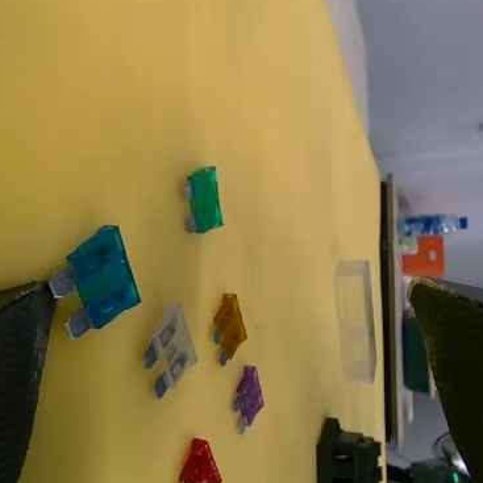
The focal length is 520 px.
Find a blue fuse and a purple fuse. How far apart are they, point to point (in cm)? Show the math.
Blue fuse: at (98, 269), depth ≈ 10.7 cm
Purple fuse: at (250, 396), depth ≈ 19.2 cm
Difference in the image plane ≈ 6.5 cm
Depth difference = 19.2 - 10.7 = 8.5 cm
Total distance = sqrt(difference in the image plane^2 + depth difference^2) = sqrt(6.5^2 + 8.5^2) = 10.7 cm
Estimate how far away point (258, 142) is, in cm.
22.1
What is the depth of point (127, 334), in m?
0.122
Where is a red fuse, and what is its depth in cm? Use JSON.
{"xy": [200, 478], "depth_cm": 14.7}
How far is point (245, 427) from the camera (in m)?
0.189
